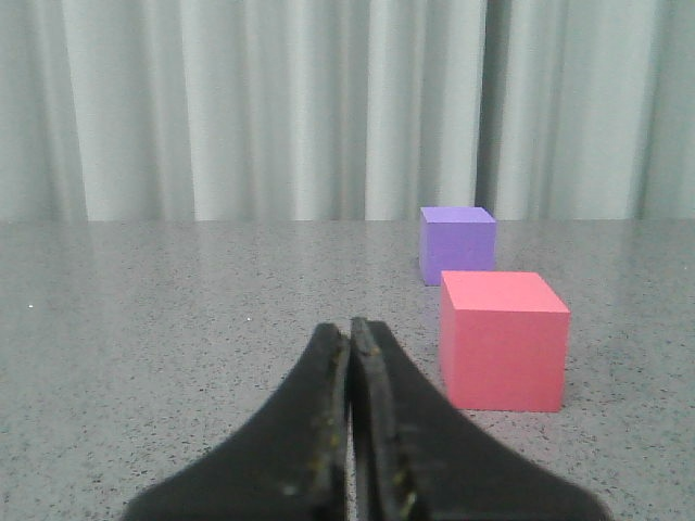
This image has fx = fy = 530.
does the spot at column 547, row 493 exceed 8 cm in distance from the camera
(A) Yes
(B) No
B
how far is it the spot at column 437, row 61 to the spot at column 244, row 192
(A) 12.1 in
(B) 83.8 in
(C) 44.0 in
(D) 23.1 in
A
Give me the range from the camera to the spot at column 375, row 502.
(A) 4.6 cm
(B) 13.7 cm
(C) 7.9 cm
C
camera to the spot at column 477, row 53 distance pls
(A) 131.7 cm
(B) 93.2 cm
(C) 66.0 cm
C
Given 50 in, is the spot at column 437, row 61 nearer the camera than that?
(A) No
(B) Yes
B
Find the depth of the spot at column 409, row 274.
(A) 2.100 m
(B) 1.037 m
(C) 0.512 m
C
